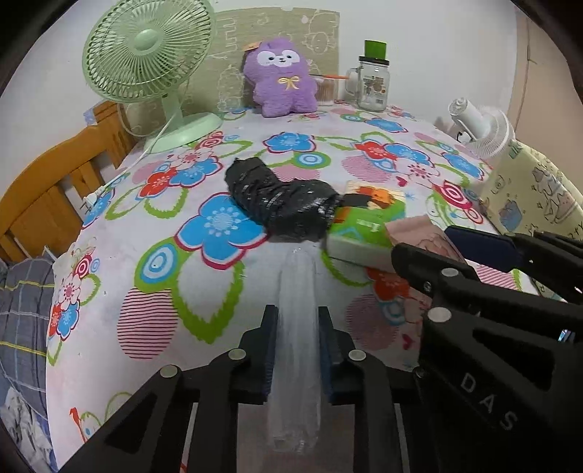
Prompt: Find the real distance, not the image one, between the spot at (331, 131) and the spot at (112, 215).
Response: 0.343 metres

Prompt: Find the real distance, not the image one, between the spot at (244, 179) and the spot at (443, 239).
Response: 0.157 metres

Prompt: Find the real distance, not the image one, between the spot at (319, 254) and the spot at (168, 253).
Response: 0.124 metres

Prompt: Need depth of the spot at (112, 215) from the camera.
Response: 0.211 metres

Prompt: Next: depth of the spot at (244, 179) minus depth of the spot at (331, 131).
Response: -0.145 metres

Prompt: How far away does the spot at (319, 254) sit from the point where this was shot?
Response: 0.162 metres

